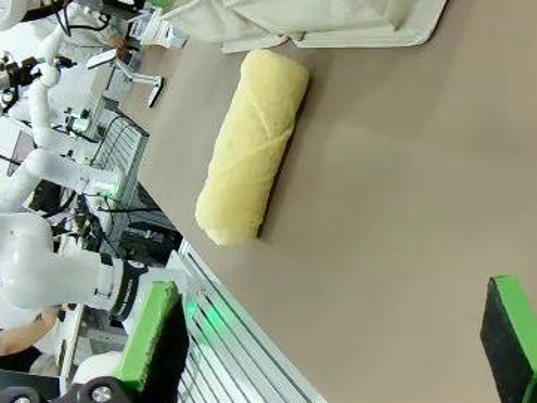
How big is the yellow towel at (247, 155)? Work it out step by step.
Physical span ≈ 22.1 cm
Edge pixels: (218, 242), (281, 55)
Apparent span = √((281 - 218)² + (242 - 55)²) = 197 px
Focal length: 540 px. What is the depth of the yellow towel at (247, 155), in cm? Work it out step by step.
Depth = focal length × physical span / apparent span = 540 × 22.1 / 197 = 60.6 cm
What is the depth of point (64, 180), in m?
1.937
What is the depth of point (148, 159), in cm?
114.8
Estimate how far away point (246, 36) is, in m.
0.773
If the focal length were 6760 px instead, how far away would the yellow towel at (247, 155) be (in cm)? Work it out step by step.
Depth = focal length × physical span / apparent span = 6760 × 22.1 / 197 = 758.4 cm
